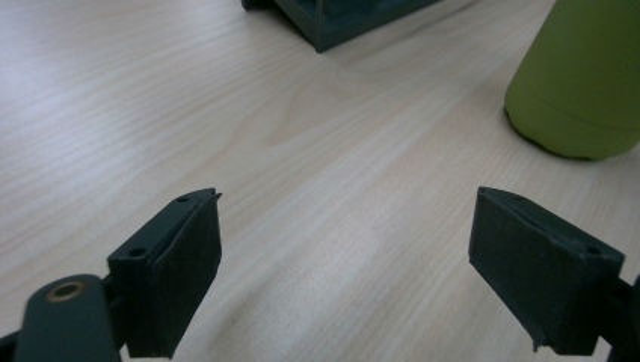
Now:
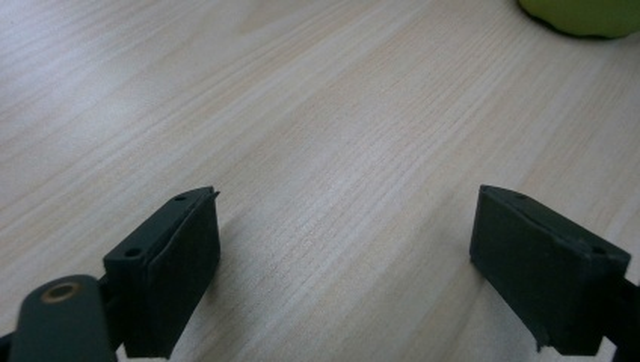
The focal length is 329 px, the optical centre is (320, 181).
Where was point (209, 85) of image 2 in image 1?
[242, 194]
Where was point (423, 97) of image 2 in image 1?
[438, 211]
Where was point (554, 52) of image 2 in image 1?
[548, 170]
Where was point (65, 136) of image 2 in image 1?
[105, 242]
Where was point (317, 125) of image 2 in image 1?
[345, 238]
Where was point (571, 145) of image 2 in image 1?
hidden
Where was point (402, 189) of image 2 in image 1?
[428, 305]
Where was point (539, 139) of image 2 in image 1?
hidden
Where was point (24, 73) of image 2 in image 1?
[71, 177]
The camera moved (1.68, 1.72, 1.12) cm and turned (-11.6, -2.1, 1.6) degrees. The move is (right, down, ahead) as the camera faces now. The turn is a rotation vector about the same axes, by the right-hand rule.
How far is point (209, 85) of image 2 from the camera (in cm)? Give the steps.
Same point in image 1: (242, 194)
Lens distortion: small
Without the rotation = (242, 194) rotated by (11.6, 2.1, -1.6) degrees = (253, 129)
Shift in x = 253 - 209 = 44 px
Pixels from centre = 253 - 320 = -67 px
Depth = (focal length * move right - pixels from centre * move ahead) / shift = (329 * 1.68 - (-67) * 1.12) / 44 = (552.72 - (-75.04)) / 44 = 627.76 / 44 = 14.3 cm
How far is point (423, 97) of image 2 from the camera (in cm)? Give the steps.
Same point in image 1: (438, 211)
Lens distortion: small
Without the rotation = (438, 211) rotated by (11.6, 2.1, -1.6) degrees = (452, 141)
Shift in y = 141 - 97 = 44 px
Pixels from centre = 141 - 181 = -40 px
Depth = (focal length * move down - pixels from centre * move ahead) / shift = (329 * 1.72 - (-40) * 1.12) / 44 = (565.88 - (-44.8)) / 44 = 610.68 / 44 = 13.9 cm
